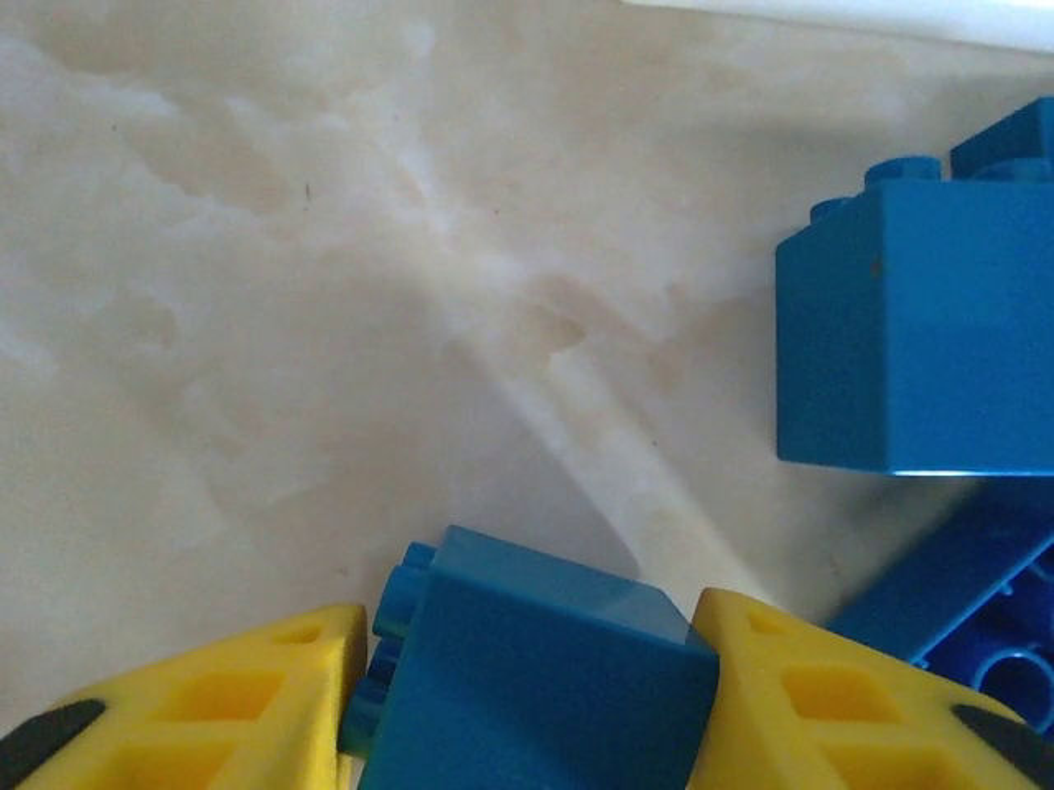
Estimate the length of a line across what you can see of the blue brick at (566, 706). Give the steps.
Physical size ≈ 3.7 cm
Edge pixels: (400, 655), (696, 746)
Apparent size = sqrt((696 - 400)^2 + (746 - 655)^2) = 310 px
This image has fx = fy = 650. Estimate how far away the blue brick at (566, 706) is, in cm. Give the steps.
Depth = focal length * physical size / apparent size = 650 * 3.7 / 310 = 7.8 cm
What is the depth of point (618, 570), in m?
0.111
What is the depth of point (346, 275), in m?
0.111
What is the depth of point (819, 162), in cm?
11.5
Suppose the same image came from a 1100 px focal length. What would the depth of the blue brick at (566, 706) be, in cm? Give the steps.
Depth = focal length * physical size / apparent size = 1100 * 3.7 / 310 = 13.1 cm
